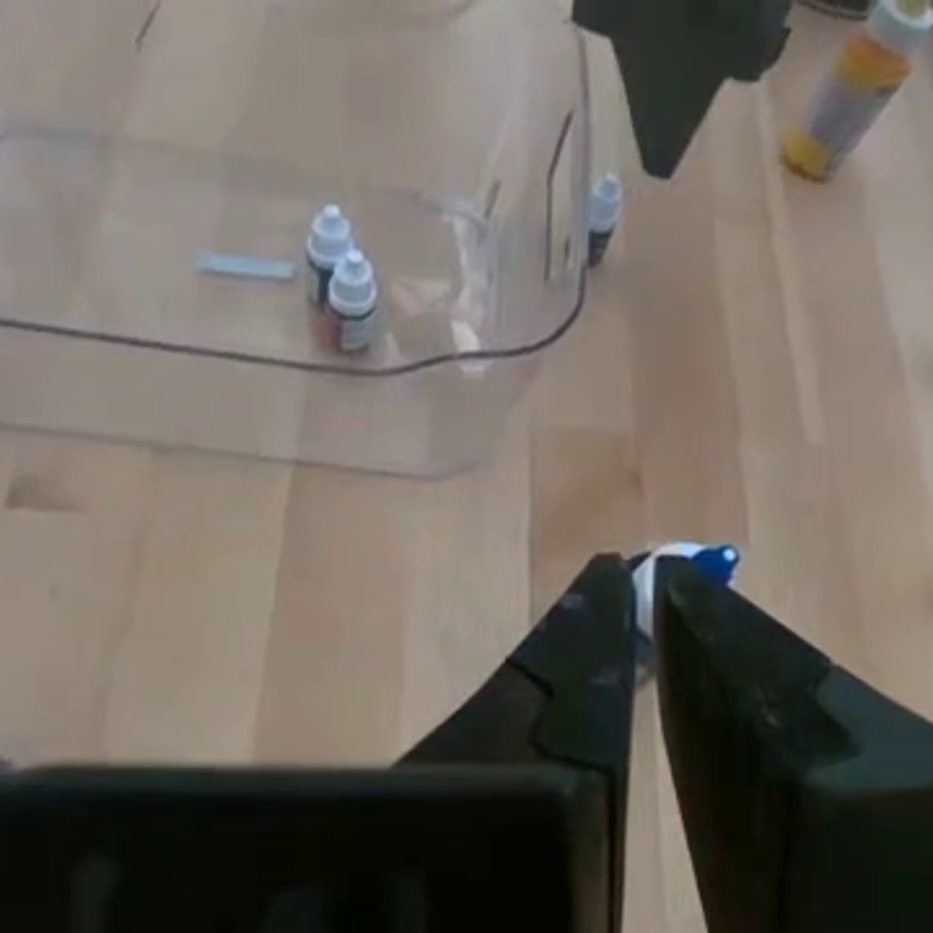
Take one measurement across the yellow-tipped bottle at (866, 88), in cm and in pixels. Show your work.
Real size ≈ 3.3 cm
Opposite edges: (834, 67), (888, 103)
Size in the image = √((888 - 834)² + (103 - 67)²) = 65 px
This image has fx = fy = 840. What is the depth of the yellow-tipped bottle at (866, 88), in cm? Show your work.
Distance = focal length · real size / size in the image = 840 · 3.3 / 65 = 42.6 cm
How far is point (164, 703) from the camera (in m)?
0.265
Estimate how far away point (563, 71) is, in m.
0.451
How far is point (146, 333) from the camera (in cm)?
32.3
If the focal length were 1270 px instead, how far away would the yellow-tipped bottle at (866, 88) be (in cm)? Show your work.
Distance = focal length · real size / size in the image = 1270 · 3.3 / 65 = 64.5 cm
